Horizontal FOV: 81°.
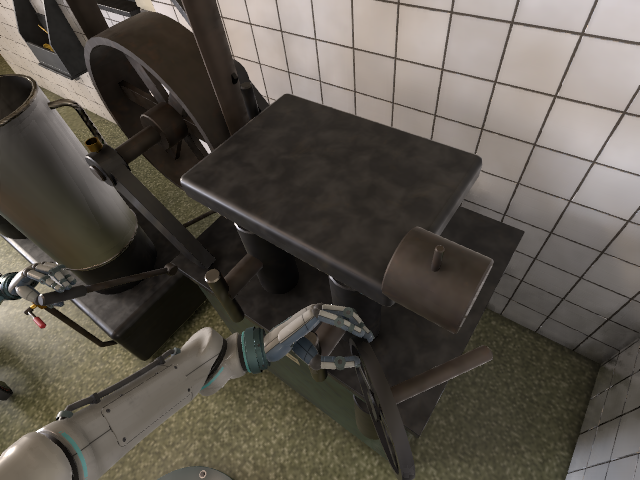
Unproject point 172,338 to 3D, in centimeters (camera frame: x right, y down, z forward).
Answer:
(-70.6, 47.2, 180.5)

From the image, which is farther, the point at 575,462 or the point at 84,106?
the point at 84,106

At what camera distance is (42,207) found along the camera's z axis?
3.939ft

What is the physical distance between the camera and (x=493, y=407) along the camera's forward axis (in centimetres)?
148.1

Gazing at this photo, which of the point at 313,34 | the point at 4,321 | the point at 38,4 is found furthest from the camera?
the point at 38,4

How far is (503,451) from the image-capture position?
1389 millimetres

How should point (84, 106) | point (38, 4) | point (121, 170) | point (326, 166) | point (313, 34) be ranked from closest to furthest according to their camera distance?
1. point (326, 166)
2. point (121, 170)
3. point (313, 34)
4. point (38, 4)
5. point (84, 106)

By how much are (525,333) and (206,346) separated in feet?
5.151

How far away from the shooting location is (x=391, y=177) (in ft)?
2.304

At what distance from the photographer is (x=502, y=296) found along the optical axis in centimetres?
160.8

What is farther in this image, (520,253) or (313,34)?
(520,253)

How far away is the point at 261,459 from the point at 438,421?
70.2 cm

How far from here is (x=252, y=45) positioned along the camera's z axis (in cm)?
146.0

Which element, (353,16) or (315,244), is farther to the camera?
(353,16)

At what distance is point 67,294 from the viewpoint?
0.835 meters

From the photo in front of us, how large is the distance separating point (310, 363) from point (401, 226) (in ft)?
0.868

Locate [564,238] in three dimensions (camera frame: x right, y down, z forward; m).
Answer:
(0.791, -0.005, 1.219)

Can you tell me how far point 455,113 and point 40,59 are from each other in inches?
109.39

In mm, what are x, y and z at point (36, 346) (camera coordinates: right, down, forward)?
(-1395, 524, 1855)

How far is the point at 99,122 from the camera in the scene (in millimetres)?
3033

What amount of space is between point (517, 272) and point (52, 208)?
165.9cm

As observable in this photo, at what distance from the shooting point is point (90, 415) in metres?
0.357

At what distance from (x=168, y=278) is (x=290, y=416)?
0.783 metres
